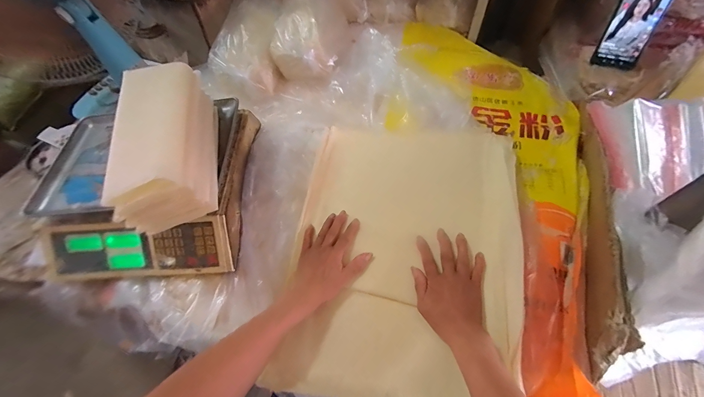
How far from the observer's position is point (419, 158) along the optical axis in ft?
1.991

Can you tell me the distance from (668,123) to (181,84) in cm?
78.1

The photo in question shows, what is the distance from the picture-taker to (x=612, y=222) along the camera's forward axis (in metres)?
0.402

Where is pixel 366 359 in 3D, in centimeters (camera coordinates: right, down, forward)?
(2.1, 23.1, 42.4)

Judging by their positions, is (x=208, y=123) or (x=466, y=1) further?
(x=466, y=1)

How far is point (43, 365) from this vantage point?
0.932 meters

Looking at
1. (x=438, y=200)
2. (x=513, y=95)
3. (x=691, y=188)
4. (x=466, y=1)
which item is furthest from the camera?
(x=466, y=1)

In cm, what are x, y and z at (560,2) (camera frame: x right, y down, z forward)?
(50.1, -47.1, 71.2)

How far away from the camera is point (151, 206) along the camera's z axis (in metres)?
0.390

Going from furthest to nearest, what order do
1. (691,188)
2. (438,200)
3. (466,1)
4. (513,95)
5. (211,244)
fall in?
(466,1) → (513,95) → (438,200) → (211,244) → (691,188)

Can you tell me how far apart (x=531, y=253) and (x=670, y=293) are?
0.503 feet

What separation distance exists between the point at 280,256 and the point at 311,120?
31.7 centimetres

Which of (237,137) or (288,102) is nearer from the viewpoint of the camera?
(237,137)

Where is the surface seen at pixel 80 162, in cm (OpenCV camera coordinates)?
(-50.2, -6.6, 54.7)

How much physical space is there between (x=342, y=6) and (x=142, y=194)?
75.3cm

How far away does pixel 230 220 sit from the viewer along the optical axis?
0.488 metres

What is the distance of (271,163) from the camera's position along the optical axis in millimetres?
596

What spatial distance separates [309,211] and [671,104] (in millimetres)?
645

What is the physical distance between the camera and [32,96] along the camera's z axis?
4.179 ft

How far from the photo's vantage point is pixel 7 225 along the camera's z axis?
61.9cm

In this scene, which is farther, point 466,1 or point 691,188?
point 466,1

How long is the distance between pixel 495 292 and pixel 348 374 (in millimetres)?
245

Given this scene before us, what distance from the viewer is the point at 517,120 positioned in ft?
2.061
